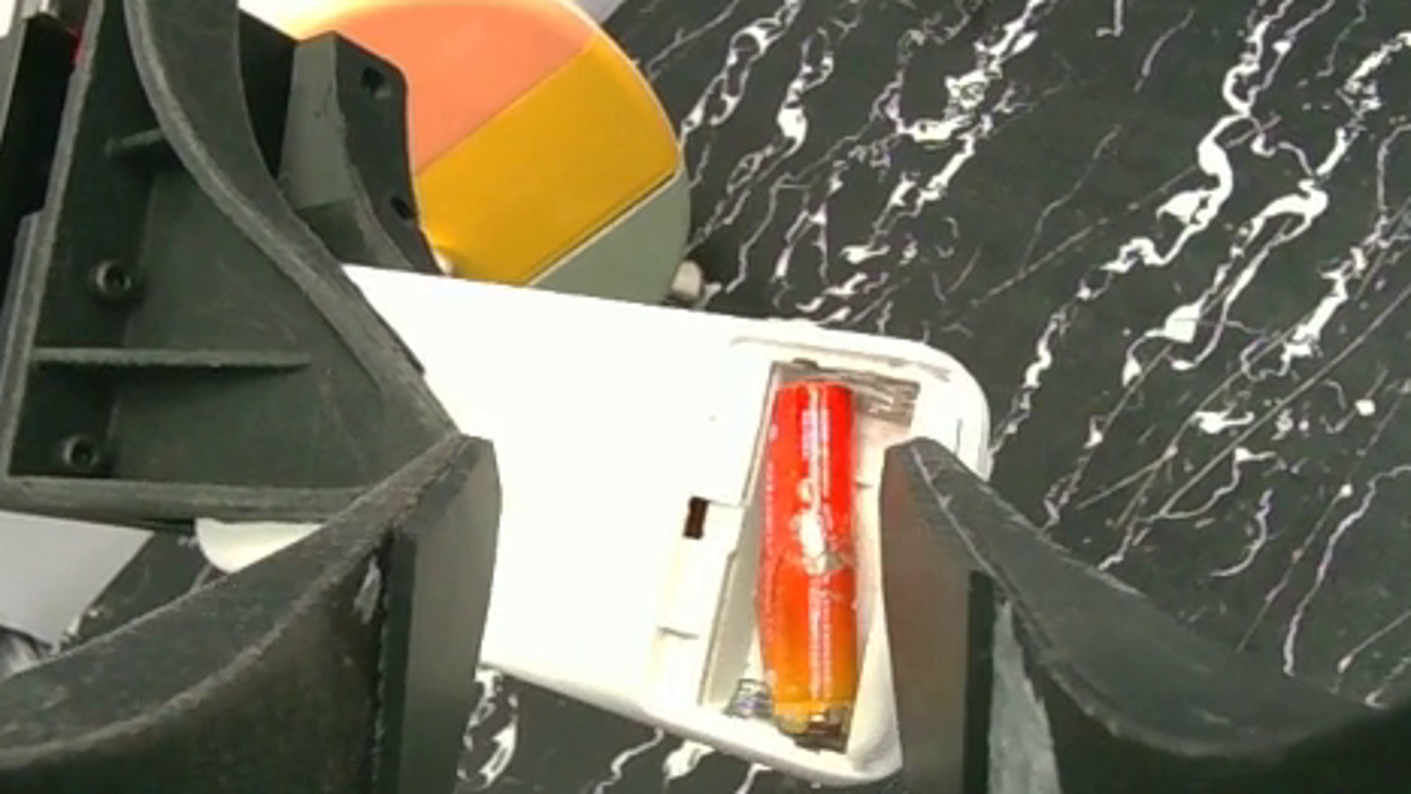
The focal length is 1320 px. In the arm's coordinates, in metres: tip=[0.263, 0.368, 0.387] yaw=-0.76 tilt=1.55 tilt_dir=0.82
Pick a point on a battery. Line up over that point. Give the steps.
Battery: pixel (806, 562)
Where the gripper would land: (754, 548)
Error right in the picture ≈ 0.008 m
Error up in the picture ≈ -0.004 m
Picture right, in the arm's axes = (cos(yaw), sin(yaw)) = (cos(-0.76), sin(-0.76)) = (0.725, -0.689)
Picture up, in the arm's axes = (-sin(yaw), cos(yaw)) = (0.689, 0.725)
Move = error right × picture right + error up × picture up = 0.008 × (0.725, -0.689) + (-0.004) × (0.689, 0.725) = (0.003, -0.008) m
New position = tip + move = (0.263, 0.368) + (0.003, -0.008) = (0.266, 0.360) m
Distance to move = √(0.003² + (-0.008)²) = 0.009 m
Lined up to begin with (within 0.02 m)? 0.009 < 0.02, so yes
